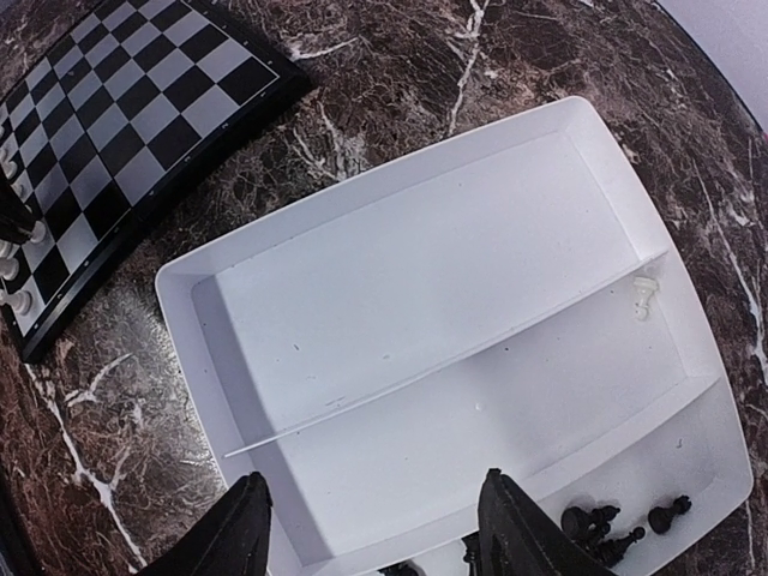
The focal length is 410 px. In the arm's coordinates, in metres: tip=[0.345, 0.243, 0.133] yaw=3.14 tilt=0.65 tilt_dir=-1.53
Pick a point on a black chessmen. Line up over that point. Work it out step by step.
Black chessmen: at (660, 516)
Where the gripper would land: (383, 432)
Gap right in the picture ≈ 0.165 m
Gap up in the picture ≈ -0.066 m
Picture right, in the arm's axes = (cos(yaw), sin(yaw)) = (cos(3.14), sin(3.14)) = (-1.000, 0.002)
Picture up, in the arm's axes = (-sin(yaw), cos(yaw)) = (-0.002, -1.000)
Move = gap right * picture right + gap up * picture up = 0.165 * (-1.000, 0.002) + (-0.066) * (-0.002, -1.000) = (-0.165, 0.066) m
New position = tip + move = (0.345, 0.243) + (-0.165, 0.066) = (0.180, 0.309) m
Length of the move = sqrt((-0.165)^2 + 0.066^2) = 0.178 m
Lined up before the move (within 0.02 m)? 0.178 >= 0.02, so no
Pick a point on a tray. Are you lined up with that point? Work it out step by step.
Tray: at (427, 324)
Where the gripper would land: (383, 432)
Gap right in the picture ≈ 0.024 m
Gap up in the picture ≈ 0.057 m
Picture right, in the arm's axes = (cos(yaw), sin(yaw)) = (cos(3.14), sin(3.14)) = (-1.000, 0.002)
Picture up, in the arm's axes = (-sin(yaw), cos(yaw)) = (-0.002, -1.000)
Move = gap right * picture right + gap up * picture up = 0.024 * (-1.000, 0.002) + 0.057 * (-0.002, -1.000) = (-0.024, -0.057) m
New position = tip + move = (0.345, 0.243) + (-0.024, -0.057) = (0.321, 0.186) m
Length of the move = sqrt((-0.024)^2 + (-0.057)^2) = 0.062 m
Lined up (within 0.02 m)? 0.062 >= 0.02, so no
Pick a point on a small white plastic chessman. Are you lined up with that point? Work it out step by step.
Small white plastic chessman: at (646, 287)
Where the gripper would land: (383, 432)
Gap right in the picture ≈ 0.158 m
Gap up in the picture ≈ 0.073 m
Picture right, in the arm's axes = (cos(yaw), sin(yaw)) = (cos(3.14), sin(3.14)) = (-1.000, 0.002)
Picture up, in the arm's axes = (-sin(yaw), cos(yaw)) = (-0.002, -1.000)
Move = gap right * picture right + gap up * picture up = 0.158 * (-1.000, 0.002) + 0.073 * (-0.002, -1.000) = (-0.158, -0.073) m
New position = tip + move = (0.345, 0.243) + (-0.158, -0.073) = (0.187, 0.170) m
Length of the move = sqrt((-0.158)^2 + (-0.073)^2) = 0.174 m
Lined up (within 0.02 m)? 0.174 >= 0.02, so no
